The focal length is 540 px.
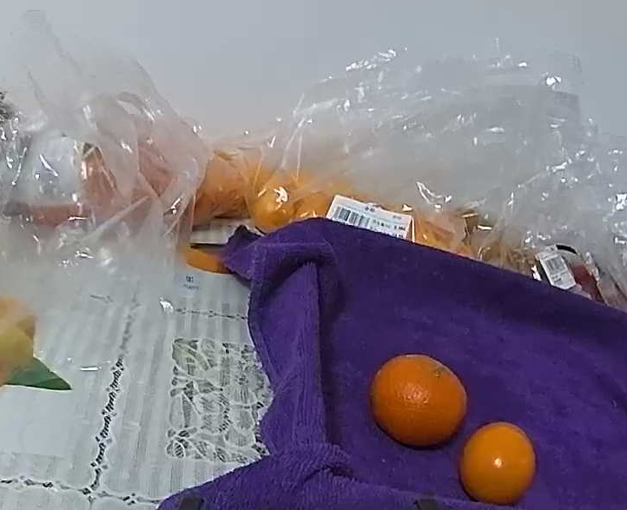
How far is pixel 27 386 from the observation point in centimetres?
19.1

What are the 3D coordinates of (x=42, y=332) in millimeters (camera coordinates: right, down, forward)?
(-125, 31, 223)

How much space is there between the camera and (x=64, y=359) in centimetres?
21.1

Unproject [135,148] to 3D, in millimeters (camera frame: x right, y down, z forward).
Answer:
(-102, -66, 298)

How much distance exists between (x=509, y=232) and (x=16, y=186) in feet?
1.118

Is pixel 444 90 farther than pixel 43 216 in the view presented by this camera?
Yes

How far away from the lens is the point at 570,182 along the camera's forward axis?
0.421 metres

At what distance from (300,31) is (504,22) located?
0.180m

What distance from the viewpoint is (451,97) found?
413mm

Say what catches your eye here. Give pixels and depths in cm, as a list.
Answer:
- smaller orange (498, 461): 18.3 cm
- purple towel (536, 346): 32.7 cm

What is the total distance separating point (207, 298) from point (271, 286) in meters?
0.052

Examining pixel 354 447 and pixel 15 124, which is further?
pixel 15 124

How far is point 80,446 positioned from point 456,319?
236 mm

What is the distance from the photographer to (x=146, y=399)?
0.204 metres

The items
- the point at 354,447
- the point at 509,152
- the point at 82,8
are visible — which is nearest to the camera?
the point at 354,447

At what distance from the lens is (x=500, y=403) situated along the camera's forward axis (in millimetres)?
258

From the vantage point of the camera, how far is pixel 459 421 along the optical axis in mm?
209

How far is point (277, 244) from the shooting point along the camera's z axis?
25.7 cm
